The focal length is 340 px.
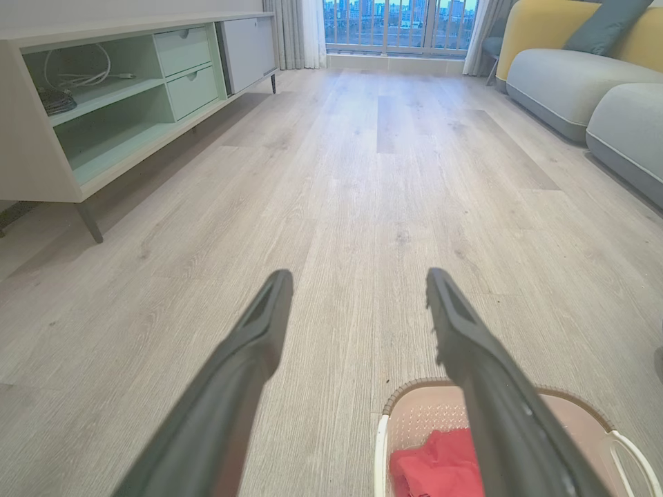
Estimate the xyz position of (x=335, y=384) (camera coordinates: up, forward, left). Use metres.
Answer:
(-0.255, 0.638, -0.007)

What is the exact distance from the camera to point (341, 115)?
209.9 centimetres

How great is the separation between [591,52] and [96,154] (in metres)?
2.793

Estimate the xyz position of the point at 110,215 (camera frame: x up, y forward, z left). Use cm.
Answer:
(11.1, 117.3, 72.6)

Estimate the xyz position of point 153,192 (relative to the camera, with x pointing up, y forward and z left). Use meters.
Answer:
(0.203, 1.287, 0.645)

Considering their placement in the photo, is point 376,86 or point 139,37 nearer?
point 139,37

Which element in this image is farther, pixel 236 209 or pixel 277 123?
pixel 277 123

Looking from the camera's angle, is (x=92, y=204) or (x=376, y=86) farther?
(x=376, y=86)

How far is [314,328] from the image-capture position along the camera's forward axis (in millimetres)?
747

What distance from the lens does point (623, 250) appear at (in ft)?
2.992

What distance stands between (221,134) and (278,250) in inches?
43.62

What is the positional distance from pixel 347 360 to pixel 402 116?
180.5cm

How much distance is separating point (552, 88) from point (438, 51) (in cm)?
214.6

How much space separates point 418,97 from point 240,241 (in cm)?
210.0

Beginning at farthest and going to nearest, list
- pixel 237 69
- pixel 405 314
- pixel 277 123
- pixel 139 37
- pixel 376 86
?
1. pixel 376 86
2. pixel 277 123
3. pixel 237 69
4. pixel 139 37
5. pixel 405 314

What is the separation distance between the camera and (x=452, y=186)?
50.81 inches

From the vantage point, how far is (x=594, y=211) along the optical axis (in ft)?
3.604

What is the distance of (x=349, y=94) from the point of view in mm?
2582

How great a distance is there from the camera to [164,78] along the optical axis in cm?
119.8

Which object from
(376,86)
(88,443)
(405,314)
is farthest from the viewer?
(376,86)

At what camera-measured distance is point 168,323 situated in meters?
0.781

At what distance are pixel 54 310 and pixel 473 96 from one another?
2.821 meters

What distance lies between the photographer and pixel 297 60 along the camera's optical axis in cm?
343.4
